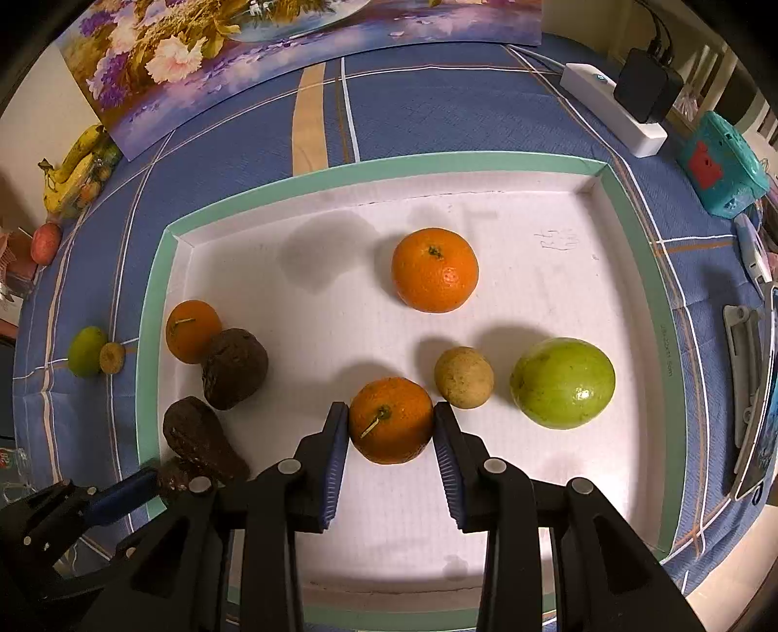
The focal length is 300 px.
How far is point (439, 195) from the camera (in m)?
0.159
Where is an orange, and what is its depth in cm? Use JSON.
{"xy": [433, 264], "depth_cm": 11.6}
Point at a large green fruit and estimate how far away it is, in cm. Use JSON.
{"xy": [563, 382], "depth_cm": 9.5}
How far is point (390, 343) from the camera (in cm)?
14.3
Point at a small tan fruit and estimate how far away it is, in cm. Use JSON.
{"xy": [463, 372], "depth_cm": 11.3}
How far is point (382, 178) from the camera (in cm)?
14.9
